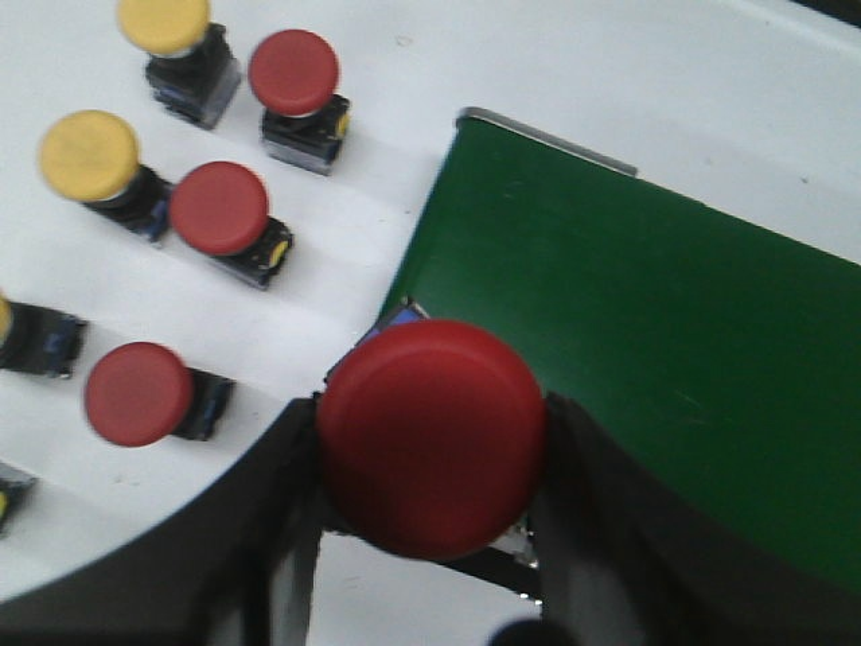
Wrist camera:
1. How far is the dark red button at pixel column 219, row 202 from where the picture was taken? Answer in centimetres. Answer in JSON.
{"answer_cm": 26.1}
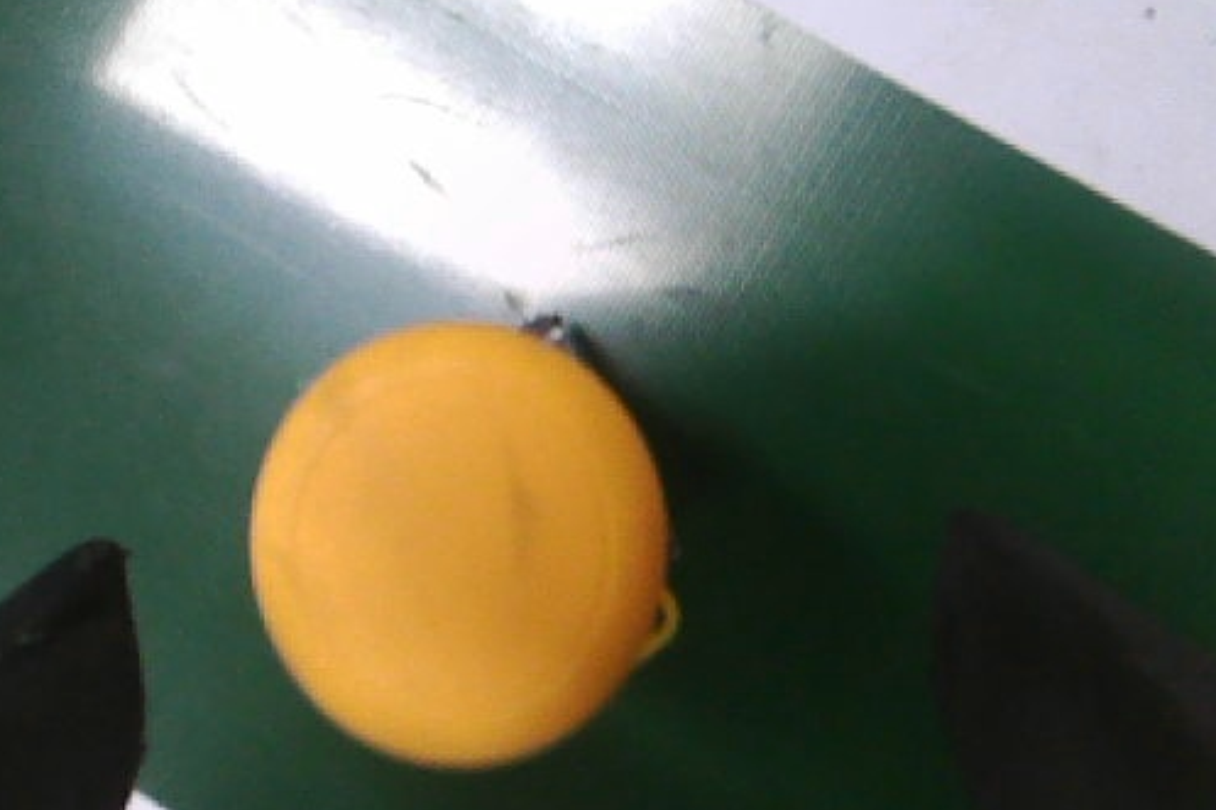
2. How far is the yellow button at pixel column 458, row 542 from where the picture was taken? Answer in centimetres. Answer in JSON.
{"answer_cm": 11.0}
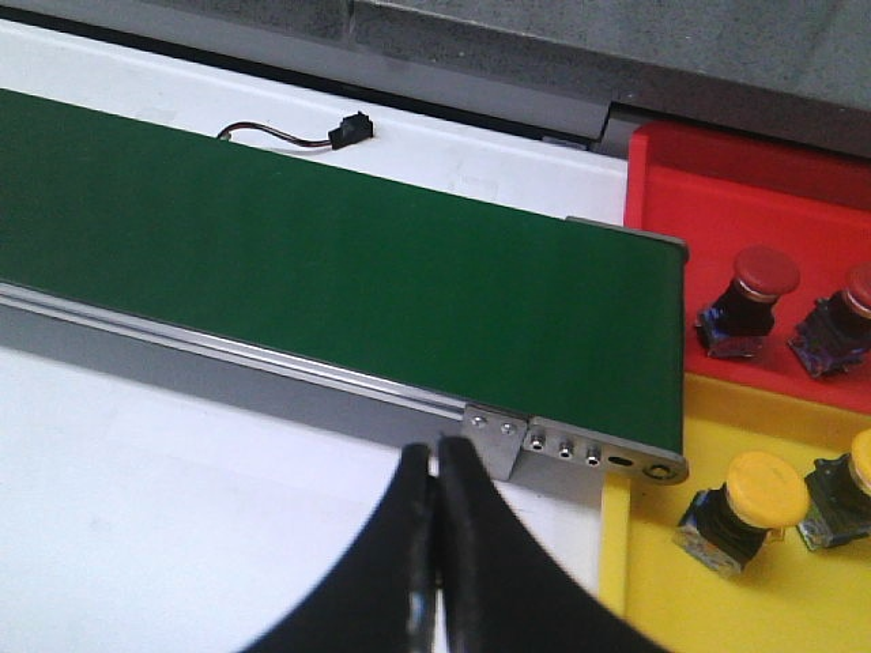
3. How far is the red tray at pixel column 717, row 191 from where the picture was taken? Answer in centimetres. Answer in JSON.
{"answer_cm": 56.2}
